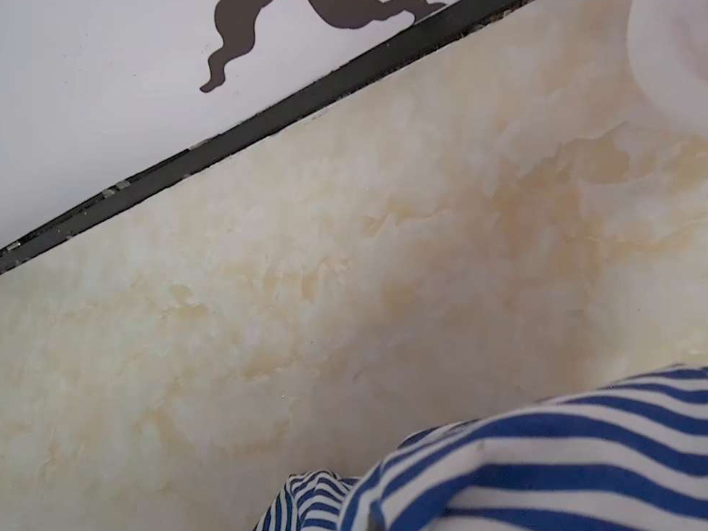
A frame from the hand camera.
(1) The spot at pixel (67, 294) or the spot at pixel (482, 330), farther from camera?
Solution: spot at pixel (67, 294)
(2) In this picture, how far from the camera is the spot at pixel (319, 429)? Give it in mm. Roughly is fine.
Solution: 331
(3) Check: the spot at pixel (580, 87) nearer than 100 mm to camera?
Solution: No
